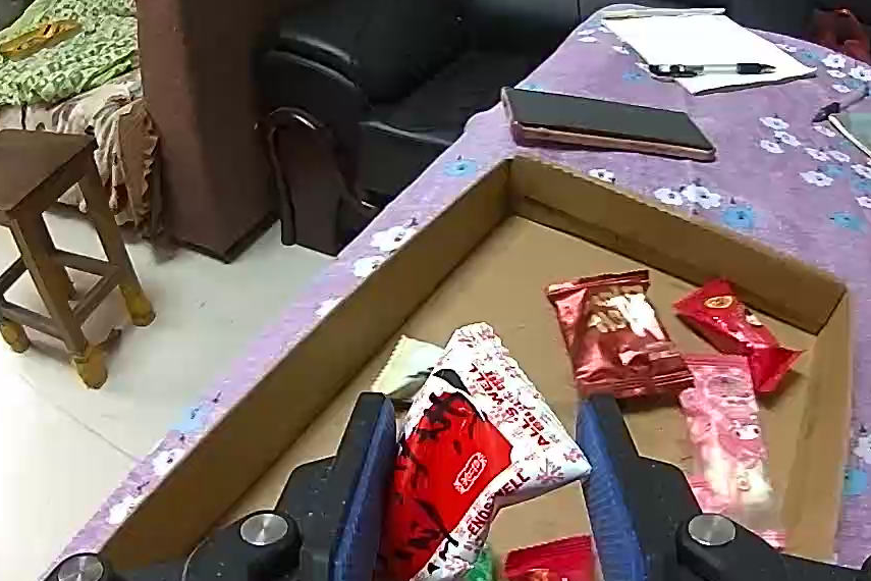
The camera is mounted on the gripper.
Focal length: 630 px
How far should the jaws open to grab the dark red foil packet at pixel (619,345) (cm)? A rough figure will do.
4 centimeters
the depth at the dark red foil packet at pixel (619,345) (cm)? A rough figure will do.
27 centimeters
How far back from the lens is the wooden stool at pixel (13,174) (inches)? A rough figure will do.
38 inches
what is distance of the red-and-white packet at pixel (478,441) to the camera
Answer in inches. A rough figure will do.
4 inches
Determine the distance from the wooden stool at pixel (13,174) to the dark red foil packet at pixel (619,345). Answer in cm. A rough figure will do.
121 centimeters
